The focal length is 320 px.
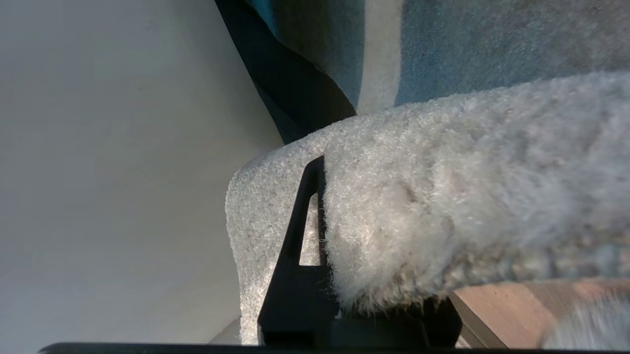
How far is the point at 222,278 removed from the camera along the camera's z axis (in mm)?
509

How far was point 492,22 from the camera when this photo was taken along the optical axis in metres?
0.191

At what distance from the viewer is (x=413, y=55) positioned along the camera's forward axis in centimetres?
27.0

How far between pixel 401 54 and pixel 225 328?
0.699 m

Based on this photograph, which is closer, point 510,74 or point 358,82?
point 510,74

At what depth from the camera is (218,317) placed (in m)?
0.633

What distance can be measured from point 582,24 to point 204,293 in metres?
0.532

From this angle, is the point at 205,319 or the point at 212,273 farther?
the point at 205,319

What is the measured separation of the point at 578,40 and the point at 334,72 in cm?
28.0

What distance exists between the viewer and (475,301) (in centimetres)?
55.7

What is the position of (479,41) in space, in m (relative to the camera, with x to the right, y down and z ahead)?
(0.109, -0.092, 0.209)

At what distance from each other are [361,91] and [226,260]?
0.314 metres

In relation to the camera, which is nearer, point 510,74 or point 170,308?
point 510,74

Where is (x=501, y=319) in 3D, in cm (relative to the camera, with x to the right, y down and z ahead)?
(30.4, 22.8, 51.6)

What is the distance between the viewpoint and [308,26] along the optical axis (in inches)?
15.02

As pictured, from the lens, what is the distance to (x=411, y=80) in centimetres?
29.6

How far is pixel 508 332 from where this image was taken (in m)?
0.527

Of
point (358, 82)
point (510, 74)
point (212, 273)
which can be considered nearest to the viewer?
point (510, 74)

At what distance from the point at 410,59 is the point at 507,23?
97 millimetres

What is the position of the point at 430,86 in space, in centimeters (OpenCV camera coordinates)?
(10.2, -8.3, 28.0)

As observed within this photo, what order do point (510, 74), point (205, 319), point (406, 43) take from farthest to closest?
point (205, 319)
point (406, 43)
point (510, 74)

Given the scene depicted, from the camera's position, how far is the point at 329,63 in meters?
0.402
